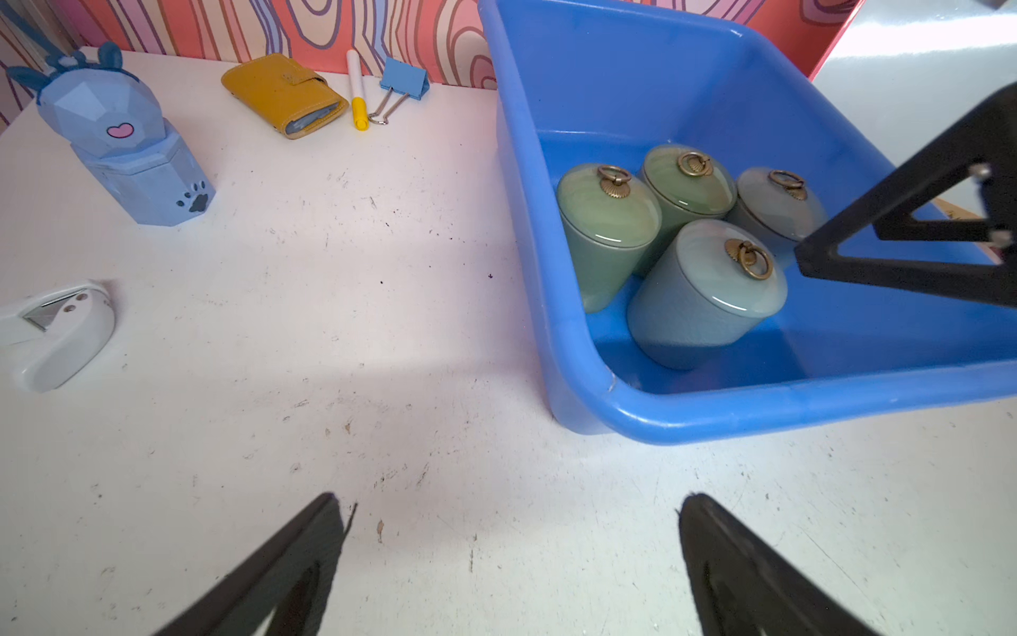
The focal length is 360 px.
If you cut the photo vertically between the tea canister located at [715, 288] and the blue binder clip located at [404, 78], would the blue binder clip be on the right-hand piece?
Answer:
no
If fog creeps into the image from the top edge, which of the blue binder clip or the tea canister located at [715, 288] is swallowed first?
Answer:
the blue binder clip
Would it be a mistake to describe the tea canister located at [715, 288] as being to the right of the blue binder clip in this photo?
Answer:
no
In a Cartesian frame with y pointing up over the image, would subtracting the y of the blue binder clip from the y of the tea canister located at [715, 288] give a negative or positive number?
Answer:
negative
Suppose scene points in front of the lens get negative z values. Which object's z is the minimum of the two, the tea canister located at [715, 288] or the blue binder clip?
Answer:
the blue binder clip
